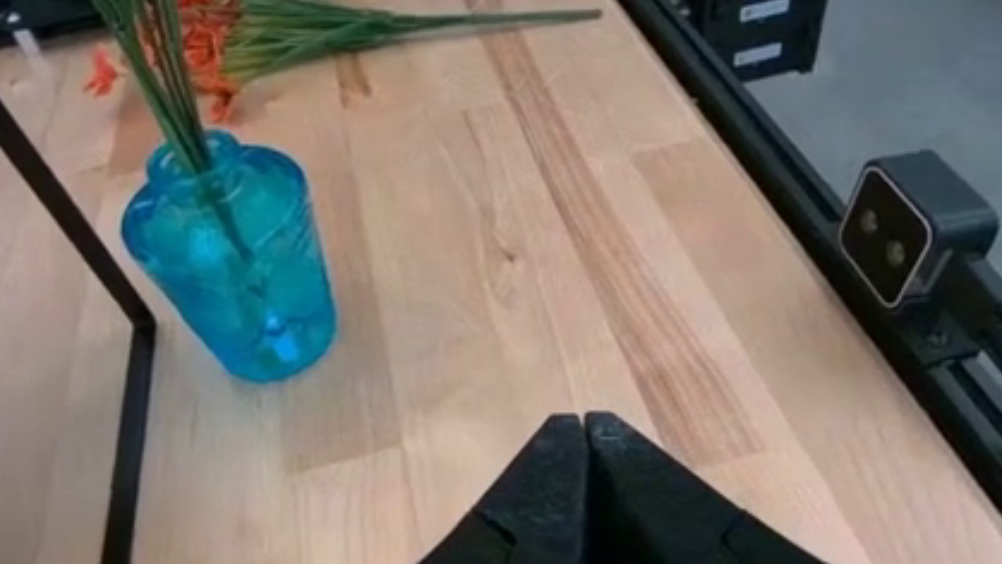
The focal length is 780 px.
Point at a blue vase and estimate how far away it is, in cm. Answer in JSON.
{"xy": [221, 236], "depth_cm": 28.0}
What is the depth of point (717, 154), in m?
0.401
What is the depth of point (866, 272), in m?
0.308
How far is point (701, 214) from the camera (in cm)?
37.2
